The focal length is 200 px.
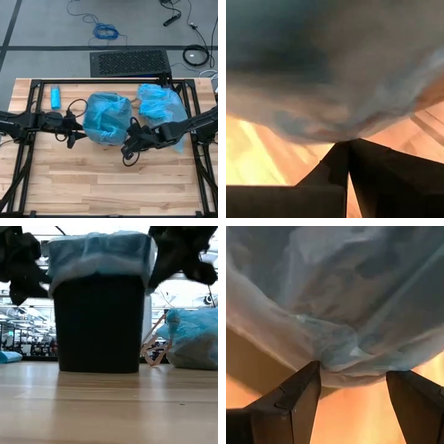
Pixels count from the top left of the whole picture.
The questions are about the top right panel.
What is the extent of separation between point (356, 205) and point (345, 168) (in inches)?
7.21

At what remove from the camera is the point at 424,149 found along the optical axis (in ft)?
0.71

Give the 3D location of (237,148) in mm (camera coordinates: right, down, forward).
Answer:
(-149, 59, 291)

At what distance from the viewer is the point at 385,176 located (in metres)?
0.06

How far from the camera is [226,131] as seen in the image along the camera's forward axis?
30.4 cm

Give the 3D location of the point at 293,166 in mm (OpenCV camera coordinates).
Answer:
(-56, 76, 259)

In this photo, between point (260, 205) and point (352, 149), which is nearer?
point (260, 205)

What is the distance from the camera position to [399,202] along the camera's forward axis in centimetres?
4.8

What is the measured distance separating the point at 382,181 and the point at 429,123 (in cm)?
18.3

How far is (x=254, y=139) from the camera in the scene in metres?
0.28

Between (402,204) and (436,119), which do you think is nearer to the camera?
(402,204)

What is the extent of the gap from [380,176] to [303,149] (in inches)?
8.12

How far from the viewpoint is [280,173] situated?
0.26 metres

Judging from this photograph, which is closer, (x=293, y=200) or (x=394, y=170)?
(x=293, y=200)

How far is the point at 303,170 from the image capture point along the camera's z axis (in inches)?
9.95

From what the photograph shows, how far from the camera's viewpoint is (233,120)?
0.30m

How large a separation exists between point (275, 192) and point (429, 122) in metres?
0.22
